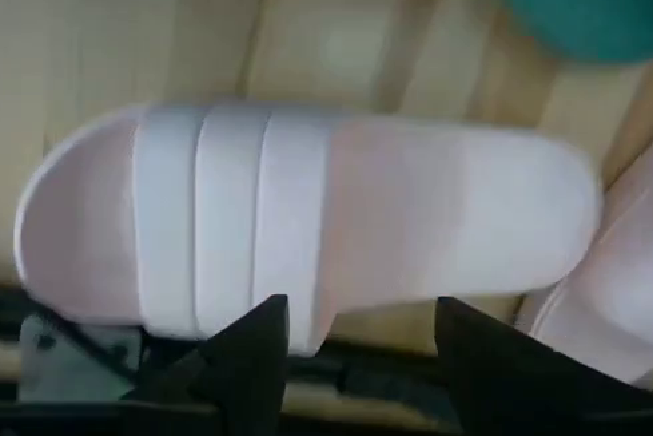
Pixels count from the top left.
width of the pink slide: 9.1 cm
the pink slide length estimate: 24.0 cm
